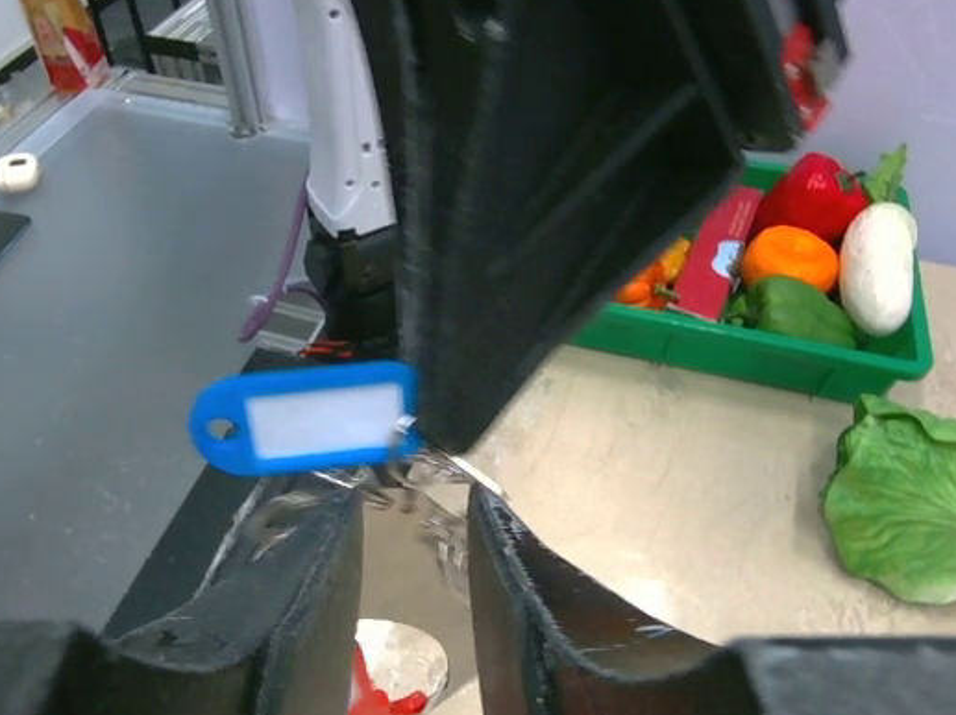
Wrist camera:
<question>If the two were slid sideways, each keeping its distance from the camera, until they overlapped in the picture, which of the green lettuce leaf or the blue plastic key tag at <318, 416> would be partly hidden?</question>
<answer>the green lettuce leaf</answer>
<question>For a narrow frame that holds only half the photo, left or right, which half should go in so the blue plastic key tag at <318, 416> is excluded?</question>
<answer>right</answer>
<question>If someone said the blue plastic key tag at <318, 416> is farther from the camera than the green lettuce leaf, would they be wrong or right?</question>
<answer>wrong</answer>
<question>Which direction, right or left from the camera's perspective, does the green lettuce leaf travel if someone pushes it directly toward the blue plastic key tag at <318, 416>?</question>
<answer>left</answer>
